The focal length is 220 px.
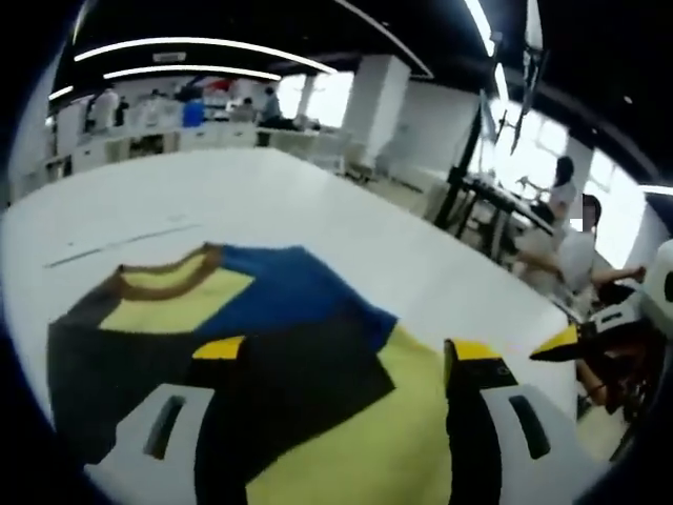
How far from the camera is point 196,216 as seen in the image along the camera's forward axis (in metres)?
0.285

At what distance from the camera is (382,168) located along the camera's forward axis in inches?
128.96

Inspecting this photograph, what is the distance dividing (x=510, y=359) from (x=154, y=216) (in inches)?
20.77

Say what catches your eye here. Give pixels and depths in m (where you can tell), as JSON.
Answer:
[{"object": "seated person", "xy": [573, 264]}, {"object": "brown ribbed collar", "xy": [168, 267], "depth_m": 0.183}]

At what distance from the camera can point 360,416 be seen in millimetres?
122

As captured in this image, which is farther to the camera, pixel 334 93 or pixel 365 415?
pixel 334 93

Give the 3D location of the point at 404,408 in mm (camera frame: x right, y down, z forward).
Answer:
(44, 121, 132)

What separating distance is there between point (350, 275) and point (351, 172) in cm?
309.1

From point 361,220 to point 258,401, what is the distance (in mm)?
349

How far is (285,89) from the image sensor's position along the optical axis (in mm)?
4892

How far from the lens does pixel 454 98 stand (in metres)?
3.373

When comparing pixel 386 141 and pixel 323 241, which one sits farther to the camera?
pixel 386 141

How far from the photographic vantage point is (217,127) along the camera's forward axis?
1.611m

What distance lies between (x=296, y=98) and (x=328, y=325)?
6.225m

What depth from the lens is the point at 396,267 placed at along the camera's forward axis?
0.303 meters

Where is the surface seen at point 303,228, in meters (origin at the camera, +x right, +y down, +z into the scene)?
(-0.063, -0.028, 0.331)

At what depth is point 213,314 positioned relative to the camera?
0.159 m

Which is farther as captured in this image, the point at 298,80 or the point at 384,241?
the point at 298,80
